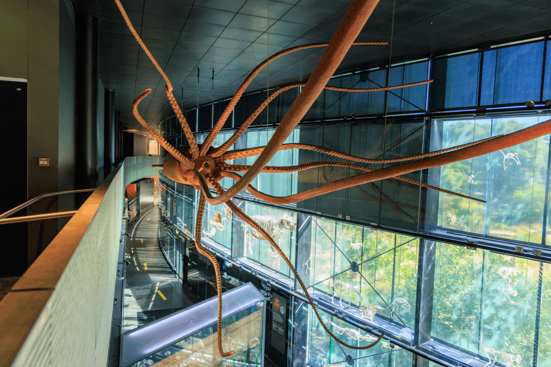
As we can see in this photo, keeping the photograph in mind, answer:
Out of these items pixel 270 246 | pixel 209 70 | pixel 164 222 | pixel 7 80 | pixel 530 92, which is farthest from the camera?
pixel 164 222

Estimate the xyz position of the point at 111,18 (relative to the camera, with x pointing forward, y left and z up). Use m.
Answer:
(3.91, 2.10, 2.10)

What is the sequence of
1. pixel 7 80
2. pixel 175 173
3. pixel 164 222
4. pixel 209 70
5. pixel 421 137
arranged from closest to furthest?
pixel 175 173 < pixel 7 80 < pixel 421 137 < pixel 209 70 < pixel 164 222

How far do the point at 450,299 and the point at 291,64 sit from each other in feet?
14.8

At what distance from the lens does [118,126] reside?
15.2 meters

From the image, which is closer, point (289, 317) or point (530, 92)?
point (530, 92)

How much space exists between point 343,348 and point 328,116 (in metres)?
4.67

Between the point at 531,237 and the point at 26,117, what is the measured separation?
6.00 m

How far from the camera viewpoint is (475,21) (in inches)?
137

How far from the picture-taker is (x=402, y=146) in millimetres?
4958

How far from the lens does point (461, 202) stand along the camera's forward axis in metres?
4.48

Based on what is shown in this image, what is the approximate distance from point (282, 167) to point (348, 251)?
17.0ft

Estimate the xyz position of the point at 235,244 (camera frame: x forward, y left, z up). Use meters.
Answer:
(8.71, 1.13, -1.73)

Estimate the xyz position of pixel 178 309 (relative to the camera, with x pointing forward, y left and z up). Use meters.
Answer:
(9.32, 2.93, -3.79)

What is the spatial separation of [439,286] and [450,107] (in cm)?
271

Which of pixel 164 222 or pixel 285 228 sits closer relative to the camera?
pixel 285 228

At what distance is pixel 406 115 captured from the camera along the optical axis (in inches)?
193

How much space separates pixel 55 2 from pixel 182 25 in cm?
139

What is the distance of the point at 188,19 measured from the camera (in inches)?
150

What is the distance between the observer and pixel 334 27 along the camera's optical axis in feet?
12.9

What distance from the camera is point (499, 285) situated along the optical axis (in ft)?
14.0

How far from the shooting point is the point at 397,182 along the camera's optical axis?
4.88 meters

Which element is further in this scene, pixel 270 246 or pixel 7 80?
pixel 270 246
